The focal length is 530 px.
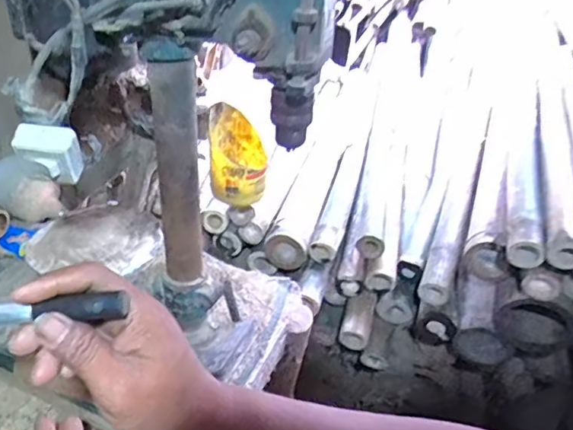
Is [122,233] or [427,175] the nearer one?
[122,233]

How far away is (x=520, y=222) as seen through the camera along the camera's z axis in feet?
2.703

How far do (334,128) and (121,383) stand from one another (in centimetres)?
114.6

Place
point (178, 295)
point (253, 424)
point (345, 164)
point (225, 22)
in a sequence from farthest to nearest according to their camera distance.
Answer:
point (345, 164), point (178, 295), point (225, 22), point (253, 424)

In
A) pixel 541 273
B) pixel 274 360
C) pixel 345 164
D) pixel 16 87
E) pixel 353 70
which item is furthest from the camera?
pixel 353 70

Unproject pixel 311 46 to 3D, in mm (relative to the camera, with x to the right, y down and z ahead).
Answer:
(19, -137, 437)

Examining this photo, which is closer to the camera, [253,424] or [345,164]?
[253,424]

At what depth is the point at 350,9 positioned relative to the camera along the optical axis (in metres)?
2.224

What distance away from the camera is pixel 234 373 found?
683 mm

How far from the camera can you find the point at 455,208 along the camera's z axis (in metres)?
1.033

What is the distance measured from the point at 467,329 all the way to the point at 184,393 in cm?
72.9

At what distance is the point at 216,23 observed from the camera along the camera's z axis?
0.444 m

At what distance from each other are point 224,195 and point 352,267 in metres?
0.280

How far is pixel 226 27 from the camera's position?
44.9 cm

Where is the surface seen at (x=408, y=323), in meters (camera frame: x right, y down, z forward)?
(0.215, 0.197, 1.004)

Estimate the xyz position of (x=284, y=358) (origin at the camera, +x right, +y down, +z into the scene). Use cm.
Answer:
(-0.6, 21.8, 81.2)

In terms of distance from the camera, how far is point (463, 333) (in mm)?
940

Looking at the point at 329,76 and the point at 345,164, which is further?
the point at 329,76

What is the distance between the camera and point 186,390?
0.995ft

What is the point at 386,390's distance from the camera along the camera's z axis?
1.128 m

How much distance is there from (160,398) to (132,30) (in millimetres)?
334

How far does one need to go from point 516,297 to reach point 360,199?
1.131ft

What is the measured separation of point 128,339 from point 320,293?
0.640 m
